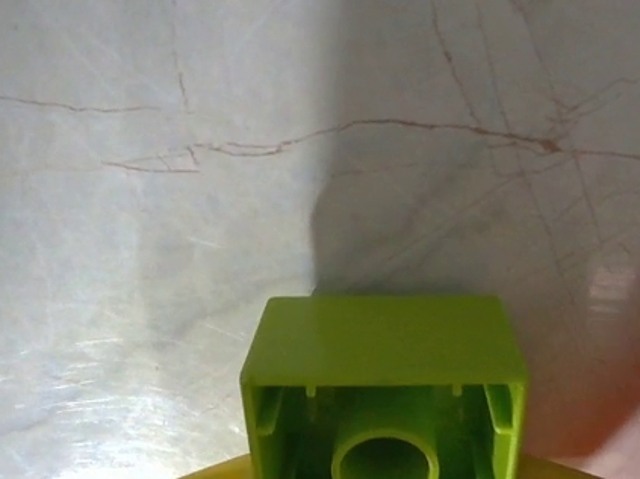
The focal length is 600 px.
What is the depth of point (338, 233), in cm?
8.2
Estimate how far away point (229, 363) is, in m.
0.091
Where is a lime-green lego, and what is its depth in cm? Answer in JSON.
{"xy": [383, 401], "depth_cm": 7.6}
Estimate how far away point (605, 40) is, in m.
0.071
